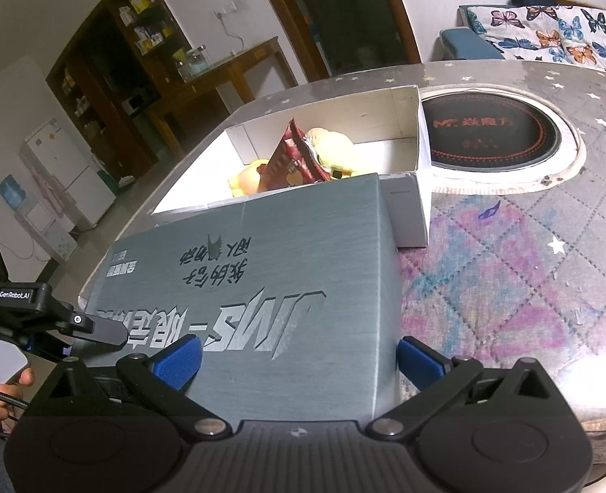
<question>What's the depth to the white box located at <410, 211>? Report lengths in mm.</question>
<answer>205mm.</answer>
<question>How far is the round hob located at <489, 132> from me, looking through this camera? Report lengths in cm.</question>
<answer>30.5cm.</answer>
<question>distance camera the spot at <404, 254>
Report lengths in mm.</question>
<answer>231mm.</answer>
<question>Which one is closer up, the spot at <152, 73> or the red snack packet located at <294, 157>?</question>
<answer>The red snack packet located at <294, 157>.</answer>
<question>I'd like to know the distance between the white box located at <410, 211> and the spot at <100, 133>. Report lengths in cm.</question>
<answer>427.1cm.</answer>
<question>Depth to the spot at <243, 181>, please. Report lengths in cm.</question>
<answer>29.7cm.</answer>
